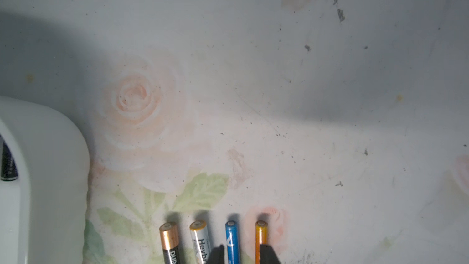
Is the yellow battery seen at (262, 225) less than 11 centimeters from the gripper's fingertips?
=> Yes
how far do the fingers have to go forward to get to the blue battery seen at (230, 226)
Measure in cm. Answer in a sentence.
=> To be level with the blue battery seen at (230, 226), the gripper must still advance 6.2 centimeters.
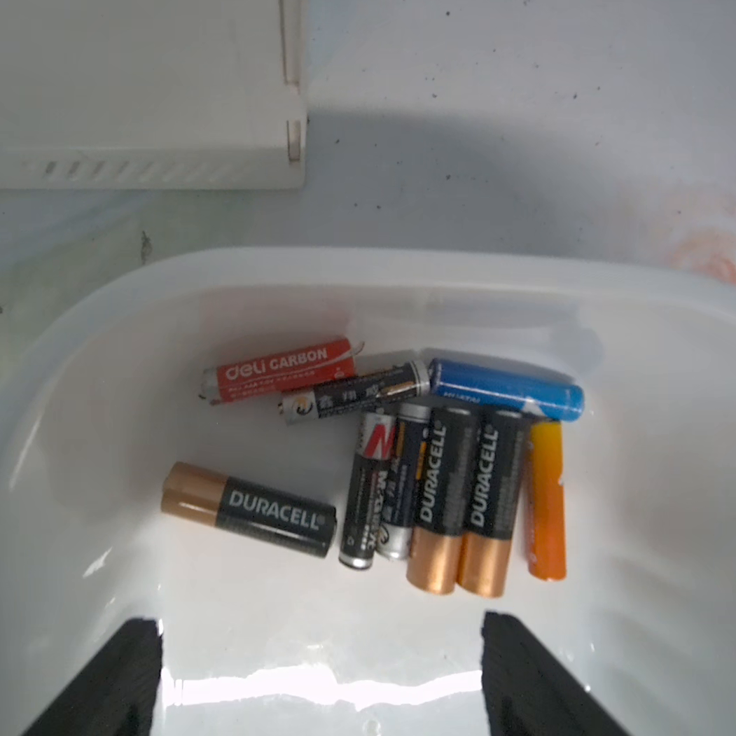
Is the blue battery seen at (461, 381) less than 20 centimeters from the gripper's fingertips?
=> Yes
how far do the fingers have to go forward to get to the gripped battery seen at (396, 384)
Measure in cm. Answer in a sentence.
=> To be level with the gripped battery seen at (396, 384), the gripper must still advance 5.2 centimeters.
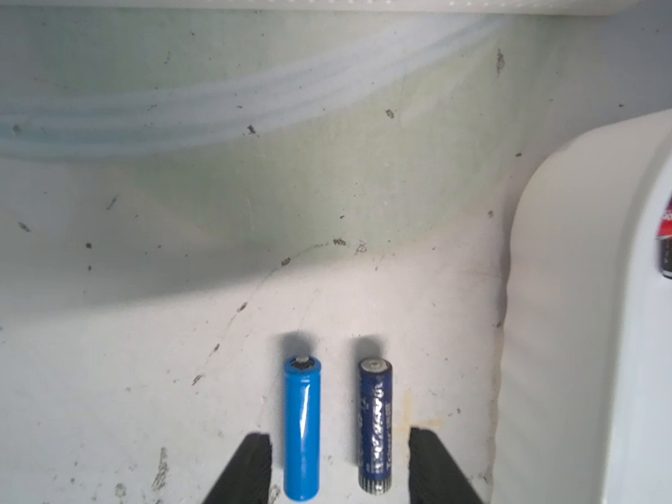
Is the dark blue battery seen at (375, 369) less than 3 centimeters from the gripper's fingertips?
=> No
